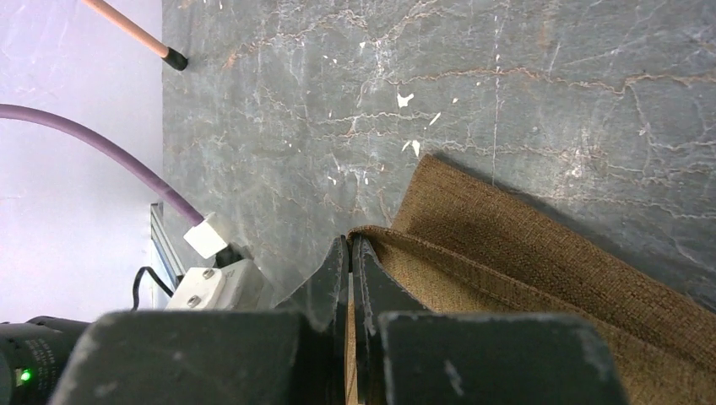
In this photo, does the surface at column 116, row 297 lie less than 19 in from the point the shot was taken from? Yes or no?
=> no
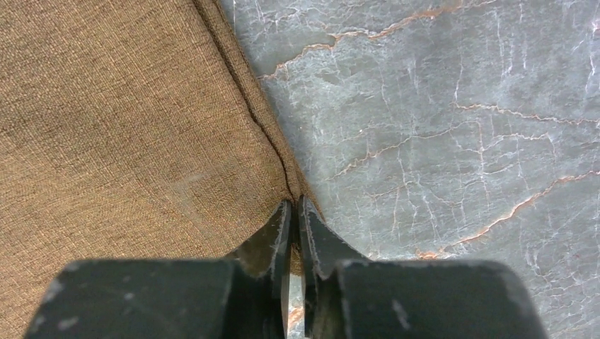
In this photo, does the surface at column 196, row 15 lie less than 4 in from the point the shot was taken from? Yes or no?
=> no
